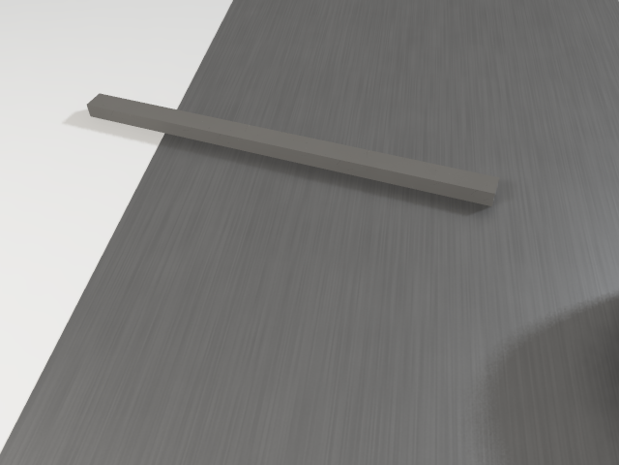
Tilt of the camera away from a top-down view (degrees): 46 degrees
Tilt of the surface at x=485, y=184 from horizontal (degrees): 0 degrees
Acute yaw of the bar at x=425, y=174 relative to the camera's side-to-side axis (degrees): 22 degrees
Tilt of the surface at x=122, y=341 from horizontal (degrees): 0 degrees
